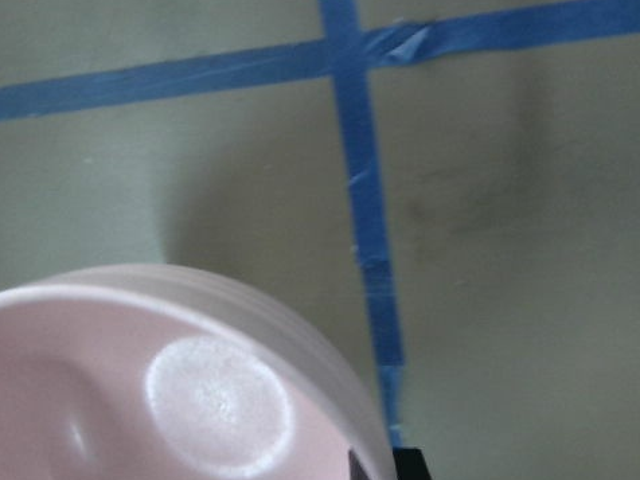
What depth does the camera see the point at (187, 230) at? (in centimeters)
about 19.9 centimeters
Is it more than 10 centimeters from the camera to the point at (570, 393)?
yes
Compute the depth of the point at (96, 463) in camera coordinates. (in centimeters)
about 17.6 centimeters
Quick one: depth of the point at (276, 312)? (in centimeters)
about 15.4 centimeters
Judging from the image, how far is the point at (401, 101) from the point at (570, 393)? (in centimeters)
about 10.8 centimeters
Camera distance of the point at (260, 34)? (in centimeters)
about 17.1 centimeters
